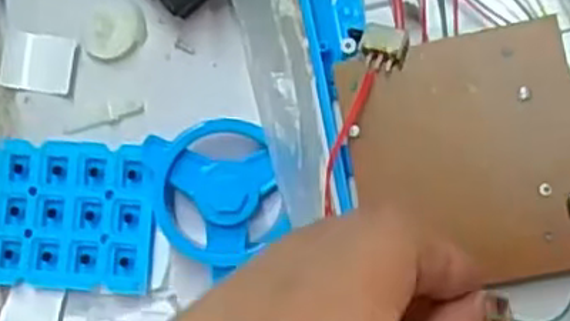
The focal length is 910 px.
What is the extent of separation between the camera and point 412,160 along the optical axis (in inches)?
10.58

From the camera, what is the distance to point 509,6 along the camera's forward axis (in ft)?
0.875

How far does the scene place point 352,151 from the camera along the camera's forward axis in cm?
27.1

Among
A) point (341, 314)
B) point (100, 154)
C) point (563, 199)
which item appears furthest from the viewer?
point (100, 154)

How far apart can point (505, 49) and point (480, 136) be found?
2.7 cm

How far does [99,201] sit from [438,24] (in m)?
0.132

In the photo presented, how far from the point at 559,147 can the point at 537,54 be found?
2.8 centimetres

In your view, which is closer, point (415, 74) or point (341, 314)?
point (341, 314)

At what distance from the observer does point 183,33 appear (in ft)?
1.070

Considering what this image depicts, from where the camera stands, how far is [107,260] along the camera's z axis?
0.316 meters

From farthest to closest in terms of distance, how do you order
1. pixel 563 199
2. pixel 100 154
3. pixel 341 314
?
pixel 100 154
pixel 563 199
pixel 341 314

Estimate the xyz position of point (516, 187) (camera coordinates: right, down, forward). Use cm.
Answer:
(6.7, 0.8, 25.9)

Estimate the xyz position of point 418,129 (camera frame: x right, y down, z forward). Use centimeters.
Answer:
(4.0, -0.9, 26.9)

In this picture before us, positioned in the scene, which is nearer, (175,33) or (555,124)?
(555,124)

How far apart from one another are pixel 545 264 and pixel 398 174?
0.050 meters

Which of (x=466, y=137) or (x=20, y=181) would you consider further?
(x=20, y=181)

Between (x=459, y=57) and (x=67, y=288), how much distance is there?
6.18 inches

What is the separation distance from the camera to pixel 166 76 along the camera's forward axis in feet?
1.076

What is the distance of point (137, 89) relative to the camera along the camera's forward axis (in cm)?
32.9

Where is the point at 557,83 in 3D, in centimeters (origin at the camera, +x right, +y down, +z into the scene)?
(7.9, -2.2, 25.9)

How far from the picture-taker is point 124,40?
0.327 meters

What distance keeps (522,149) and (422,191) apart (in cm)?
3.2

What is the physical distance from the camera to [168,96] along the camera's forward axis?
328 millimetres
